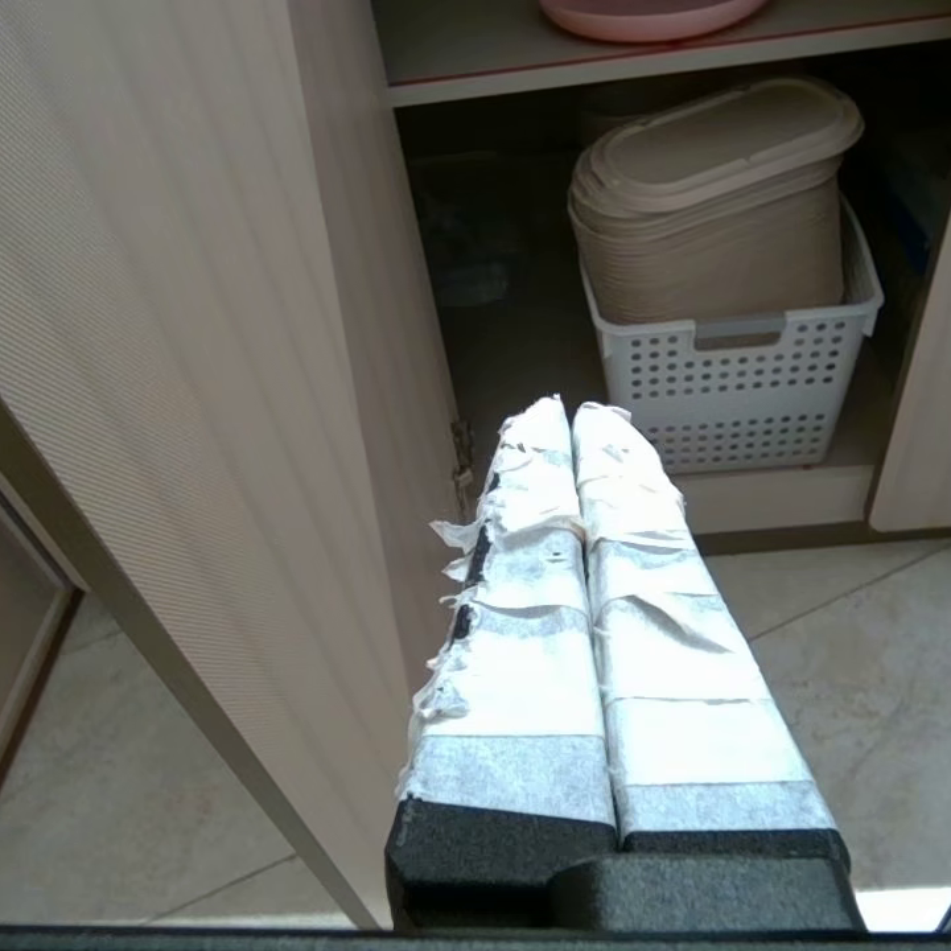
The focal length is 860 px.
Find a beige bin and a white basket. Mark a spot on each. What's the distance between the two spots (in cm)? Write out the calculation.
Beige bin: at (704, 186), depth ≈ 69.3 cm
White basket: at (735, 407), depth ≈ 83.1 cm
Difference in the image plane ≈ 17.7 cm
Depth difference = 83.1 − 69.3 = 13.8 cm
Straight-line distance = √(difference in the image plane² + depth difference²) = √(17.7² + 13.8²) = 22.4 cm
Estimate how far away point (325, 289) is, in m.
0.443
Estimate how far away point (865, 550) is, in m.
0.896
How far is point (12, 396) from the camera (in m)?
0.196
